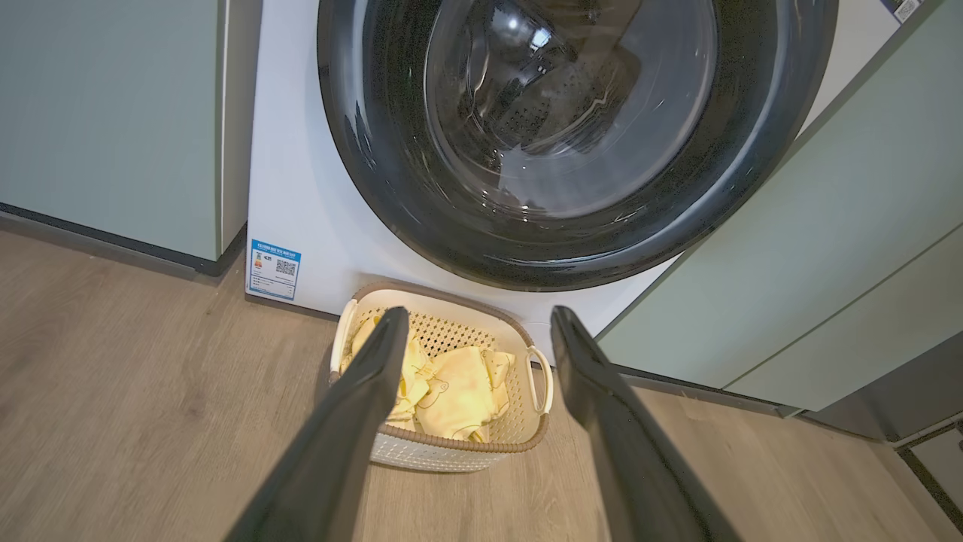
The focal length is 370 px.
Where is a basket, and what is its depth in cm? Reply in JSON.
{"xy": [453, 322], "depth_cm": 62.7}
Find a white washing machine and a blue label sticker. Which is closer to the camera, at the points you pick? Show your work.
White washing machine: at (509, 144), depth ≈ 45.0 cm
Blue label sticker: at (275, 262), depth ≈ 55.0 cm
Comparison: 45.0 < 55.0
Answer: white washing machine
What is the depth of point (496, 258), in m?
0.491
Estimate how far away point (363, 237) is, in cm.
51.8
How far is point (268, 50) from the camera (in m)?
0.359
